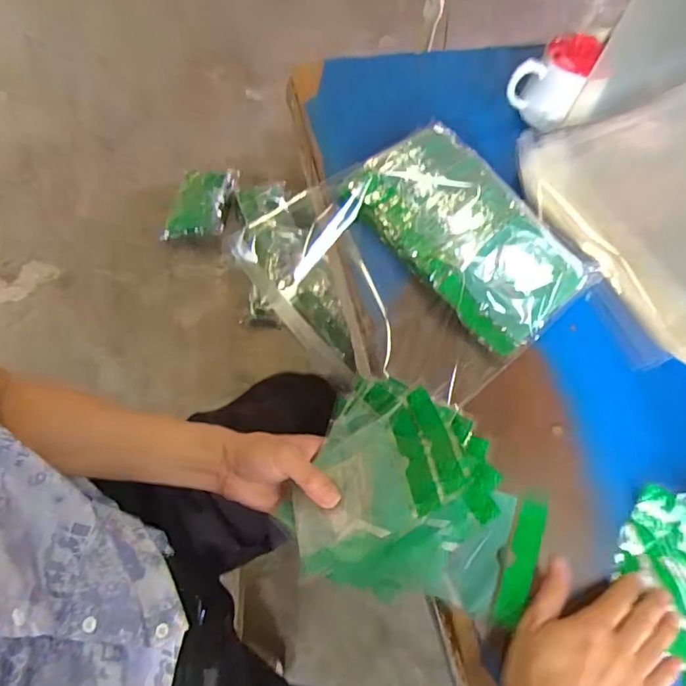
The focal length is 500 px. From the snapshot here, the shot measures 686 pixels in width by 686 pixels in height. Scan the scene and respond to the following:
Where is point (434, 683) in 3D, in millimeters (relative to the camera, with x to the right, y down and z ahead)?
(189, 703, 1033)

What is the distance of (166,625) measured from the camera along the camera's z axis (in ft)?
1.511

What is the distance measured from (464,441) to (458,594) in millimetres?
125

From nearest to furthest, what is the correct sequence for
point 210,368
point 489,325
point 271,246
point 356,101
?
point 489,325 < point 356,101 < point 210,368 < point 271,246

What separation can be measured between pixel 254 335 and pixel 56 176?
33.38 inches

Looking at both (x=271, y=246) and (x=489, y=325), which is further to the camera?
(x=271, y=246)

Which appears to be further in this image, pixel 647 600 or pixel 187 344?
pixel 187 344

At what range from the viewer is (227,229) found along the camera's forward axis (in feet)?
4.659

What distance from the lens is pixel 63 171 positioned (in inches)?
61.36

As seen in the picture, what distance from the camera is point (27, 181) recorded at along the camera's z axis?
1.518m

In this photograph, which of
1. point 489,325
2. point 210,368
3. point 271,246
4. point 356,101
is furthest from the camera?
point 271,246

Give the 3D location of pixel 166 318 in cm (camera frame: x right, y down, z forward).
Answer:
(-47.0, -6.6, 133.5)

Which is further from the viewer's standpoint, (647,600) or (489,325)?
(489,325)

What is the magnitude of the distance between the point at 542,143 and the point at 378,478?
0.468 meters

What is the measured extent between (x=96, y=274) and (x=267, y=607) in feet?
3.205

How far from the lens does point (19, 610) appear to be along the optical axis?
12.44 inches

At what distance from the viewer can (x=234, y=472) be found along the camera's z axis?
45.8 cm

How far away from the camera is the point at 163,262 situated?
1415 millimetres

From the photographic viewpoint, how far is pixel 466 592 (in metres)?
0.413

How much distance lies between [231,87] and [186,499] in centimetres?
162.9

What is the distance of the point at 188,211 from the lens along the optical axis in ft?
4.659

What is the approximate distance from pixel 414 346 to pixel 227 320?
34.32 inches

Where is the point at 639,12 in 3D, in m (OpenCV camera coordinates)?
(0.317, -0.353, 0.535)
